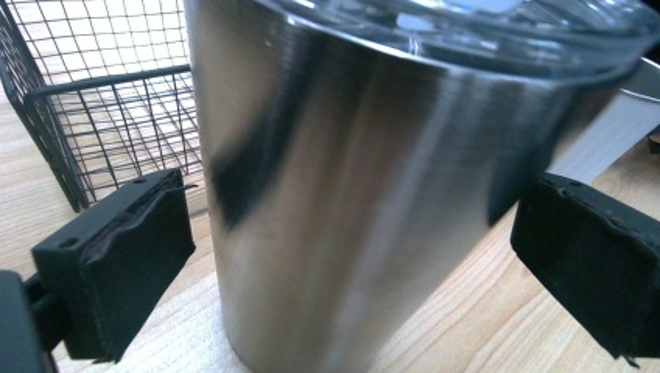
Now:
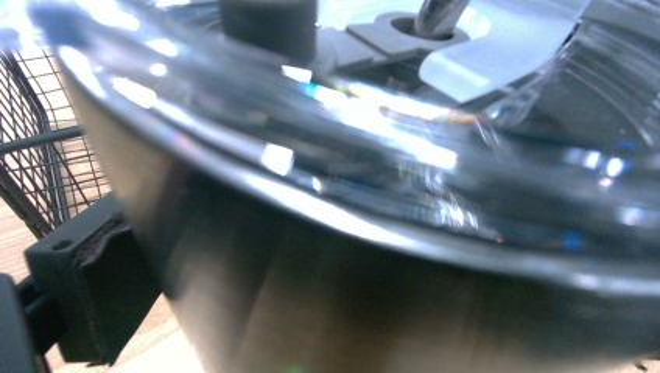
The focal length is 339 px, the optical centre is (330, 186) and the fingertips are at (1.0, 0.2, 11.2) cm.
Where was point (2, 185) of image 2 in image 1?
[32, 127]
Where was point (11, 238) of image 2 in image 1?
[21, 190]
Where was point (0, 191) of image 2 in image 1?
[30, 132]
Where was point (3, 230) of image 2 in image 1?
[13, 182]
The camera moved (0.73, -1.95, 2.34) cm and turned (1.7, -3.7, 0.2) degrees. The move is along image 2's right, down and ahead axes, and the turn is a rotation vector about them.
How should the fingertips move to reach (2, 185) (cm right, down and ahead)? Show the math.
Same point in image 1: (32, 127)
Lens distortion: small
Without the rotation = (32, 127) rotated by (-1.7, 3.7, -0.2) degrees = (70, 141)
Disparity in x = 70 - 2 = 68 px
Pixels from centre = 70 - 330 = -260 px
Depth = (focal length × move right - pixels from centre × move ahead) / disparity = (339 × 0.73 - (-260) × 2.34) / 68 = (247.47 - (-608.4)) / 68 = 855.87 / 68 = 12.6 cm
Right of the camera = (x - centre x) × depth / focal length = (2 - 330) × 12.6 / 339 = -12.2 cm
Down from the camera = (y - centre y) × depth / focal length = (185 - 186) × 12.6 / 339 = 0.0 cm
From the fingertips = (right, down, depth) - fingertips = (-12.2, 0.0, 12.6) - (1.0, 0.2, 11.2) = (-13.2, -0.2, 1.4) cm
Between the fingers? no
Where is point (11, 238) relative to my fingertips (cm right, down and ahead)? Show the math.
Same point in image 1: (21, 190)
Lens distortion: small
Without the rotation = (21, 190) rotated by (-1.7, 3.7, -0.2) degrees = (59, 201)
Disparity in x = 59 - 11 = 48 px
Pixels from centre = 59 - 330 = -271 px
Depth = (focal length × move right - pixels from centre × move ahead) / disparity = (339 × 0.73 - (-271) × 2.34) / 48 = (247.47 - (-634.14)) / 48 = 881.61 / 48 = 18.4 cm
Right of the camera ≈ -17.5 cm
Down from the camera ≈ 2.8 cm
From the fingertips = (right, down, depth) - fingertips = (-17.5, 2.8, 18.4) - (1.0, 0.2, 11.2) = (-18.5, 2.6, 7.2) cm
Between the fingers? no
